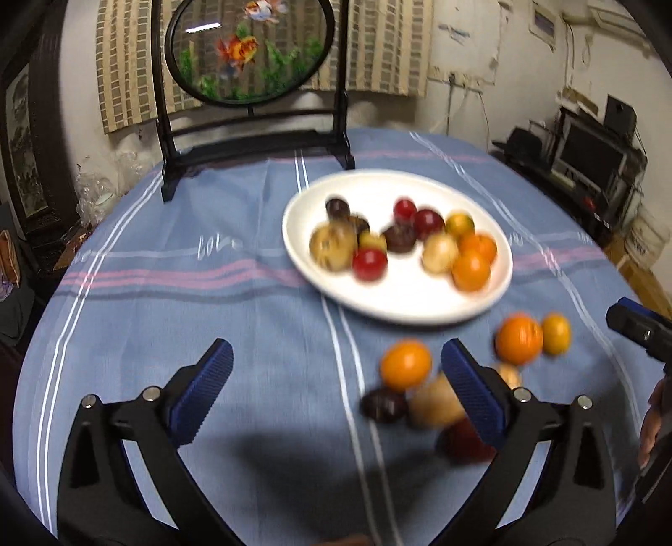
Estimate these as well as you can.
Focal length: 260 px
i need the depth for the spot at pixel <224, 395>
Use centimetres. 15.8
i need the depth for the spot at pixel <144, 364>
Use centimetres. 16.2
i need the depth for the spot at pixel <140, 382>
Use centimetres. 15.0
i need the depth for the spot at pixel <437, 363>
Use centimetres. 18.4
